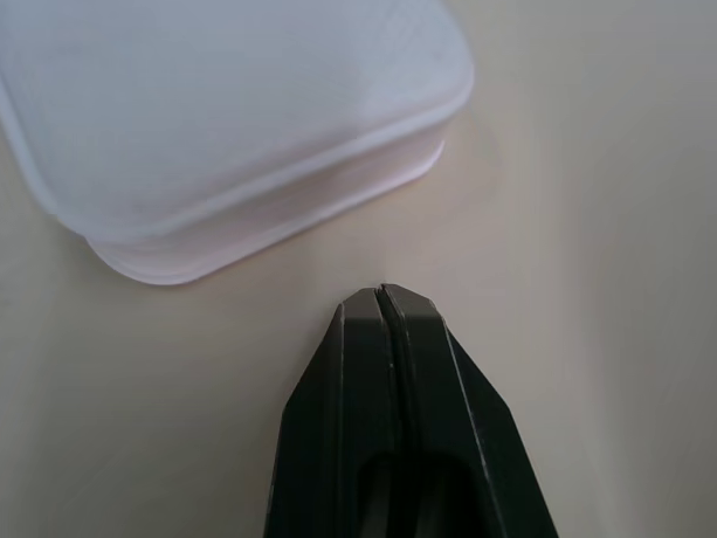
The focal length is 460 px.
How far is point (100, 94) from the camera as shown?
80 mm

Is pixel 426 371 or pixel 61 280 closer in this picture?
pixel 426 371

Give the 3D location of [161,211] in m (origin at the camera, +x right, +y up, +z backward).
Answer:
(-0.031, 0.009, -0.073)

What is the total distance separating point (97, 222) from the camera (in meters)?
0.072

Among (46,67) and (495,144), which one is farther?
(495,144)

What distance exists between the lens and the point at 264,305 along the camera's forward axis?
0.096 metres

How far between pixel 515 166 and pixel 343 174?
0.050 meters

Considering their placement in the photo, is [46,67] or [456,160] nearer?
[46,67]

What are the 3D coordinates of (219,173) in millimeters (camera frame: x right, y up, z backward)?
(-23, 16, -75)

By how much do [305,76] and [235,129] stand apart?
0.057 ft

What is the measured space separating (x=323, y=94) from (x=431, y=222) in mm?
40

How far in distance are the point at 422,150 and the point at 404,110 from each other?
0.017m

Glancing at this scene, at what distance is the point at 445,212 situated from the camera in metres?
0.109

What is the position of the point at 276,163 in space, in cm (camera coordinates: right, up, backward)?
(-1.4, 1.8, -7.8)

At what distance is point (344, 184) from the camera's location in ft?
0.313

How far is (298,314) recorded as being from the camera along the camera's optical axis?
0.096 metres

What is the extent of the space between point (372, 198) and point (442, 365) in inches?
2.06

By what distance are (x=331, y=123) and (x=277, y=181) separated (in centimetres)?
1.4

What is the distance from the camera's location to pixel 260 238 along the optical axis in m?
0.097

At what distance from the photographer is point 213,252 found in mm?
91

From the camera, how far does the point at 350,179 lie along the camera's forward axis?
0.095 m
